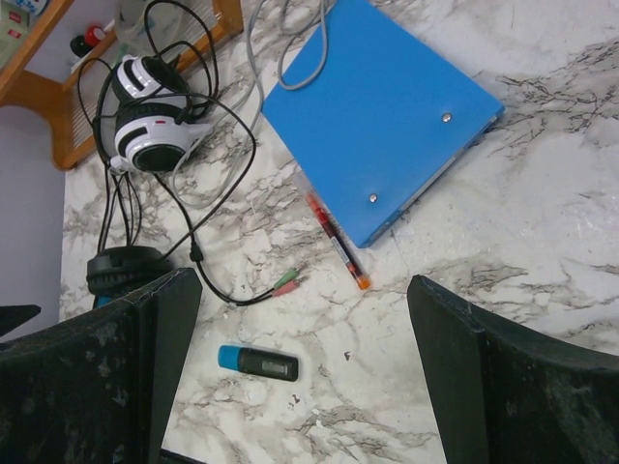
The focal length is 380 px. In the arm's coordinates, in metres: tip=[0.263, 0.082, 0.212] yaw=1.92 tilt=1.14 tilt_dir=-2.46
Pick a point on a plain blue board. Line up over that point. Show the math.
Plain blue board: pixel (366, 134)
Going straight down, the gripper lands at: (452, 289)
Offset right in the image ~ -0.061 m
Offset up in the image ~ 0.142 m
Image right, in the arm's axes = (cos(yaw), sin(yaw)) = (cos(1.92), sin(1.92)) = (-0.342, 0.940)
Image up, in the arm's axes = (-sin(yaw), cos(yaw)) = (-0.940, -0.342)
Move = offset right * image right + offset up * image up = -0.061 * (-0.342, 0.940) + 0.142 * (-0.940, -0.342) = (-0.113, -0.106) m
Goal = tip + move = (0.263, 0.082) + (-0.113, -0.106) = (0.150, -0.024) m
Length of the move = sqrt((-0.113)**2 + (-0.106)**2) = 0.155 m
Lined up before moving (within 0.02 m)? 0.155 >= 0.02, so no
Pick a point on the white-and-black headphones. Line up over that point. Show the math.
White-and-black headphones: pixel (158, 130)
Going straight down, the gripper lands at: (452, 289)
Offset right in the image ~ -0.304 m
Offset up in the image ~ 0.196 m
Image right, in the arm's axes = (cos(yaw), sin(yaw)) = (cos(1.92), sin(1.92)) = (-0.342, 0.940)
Image up, in the arm's axes = (-sin(yaw), cos(yaw)) = (-0.940, -0.342)
Move = offset right * image right + offset up * image up = -0.304 * (-0.342, 0.940) + 0.196 * (-0.940, -0.342) = (-0.080, -0.353) m
Goal = tip + move = (0.263, 0.082) + (-0.080, -0.353) = (0.183, -0.271) m
Length of the move = sqrt((-0.080)**2 + (-0.353)**2) = 0.362 m
Lined up before moving (within 0.02 m)? 0.362 >= 0.02, so no
